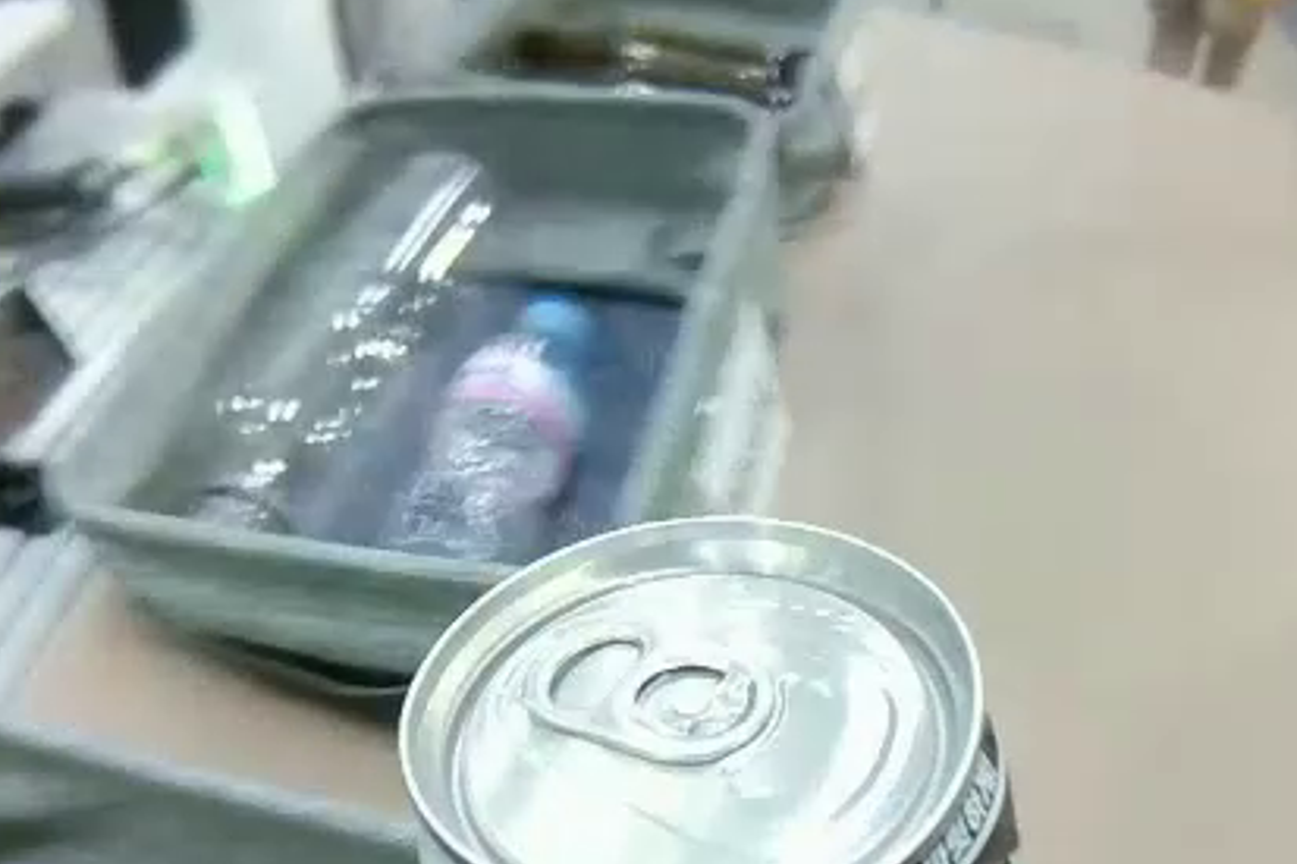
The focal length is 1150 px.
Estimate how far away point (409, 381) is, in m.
0.45
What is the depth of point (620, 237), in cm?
54.8
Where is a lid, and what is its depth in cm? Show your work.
Location: (701, 727)
Edge pixels: (403, 725), (981, 725)
Size in the image = 981 - 403 = 578 px
True size: about 5.1 cm
Depth = focal length * true size / size in the image = 1150 * 5.1 / 578 = 10.1 cm
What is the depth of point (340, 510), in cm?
41.3
